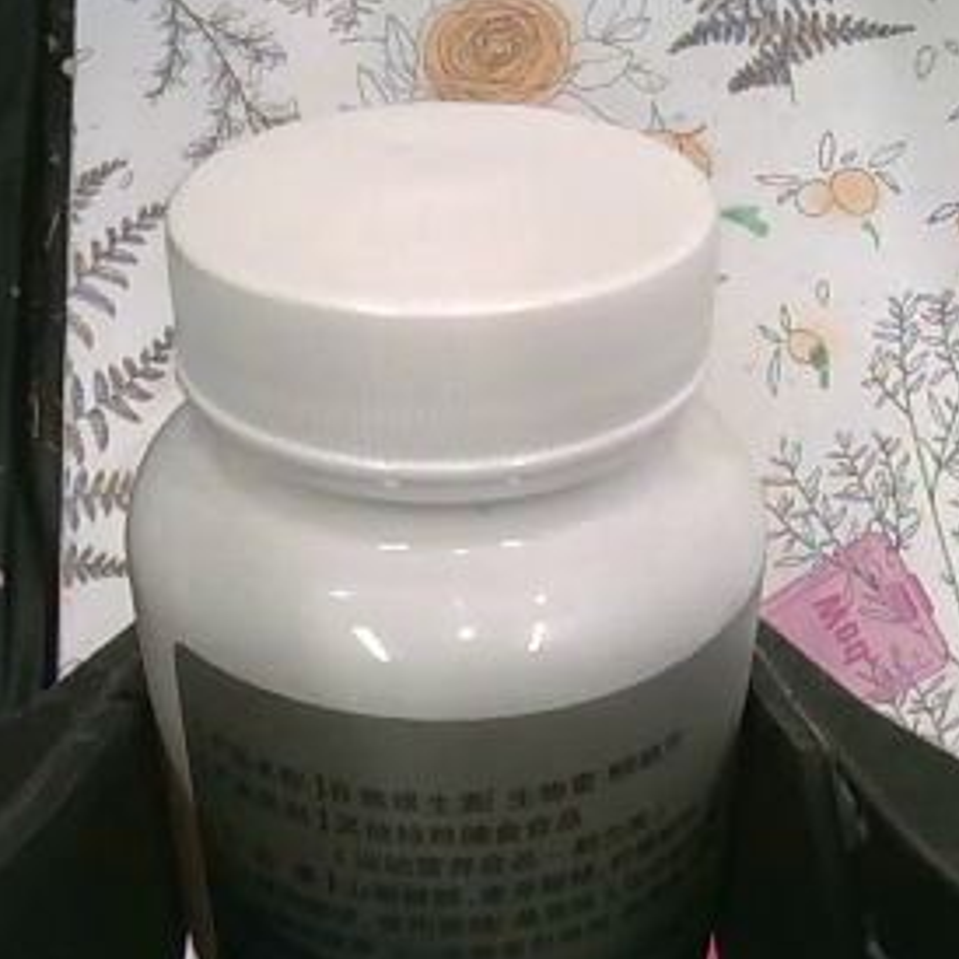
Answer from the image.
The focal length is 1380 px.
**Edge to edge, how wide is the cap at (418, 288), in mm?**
35 millimetres.

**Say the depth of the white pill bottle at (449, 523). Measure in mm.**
90 millimetres.

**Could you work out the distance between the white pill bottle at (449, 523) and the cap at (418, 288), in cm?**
1.6 centimetres.

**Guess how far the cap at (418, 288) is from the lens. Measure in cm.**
8.4 centimetres.

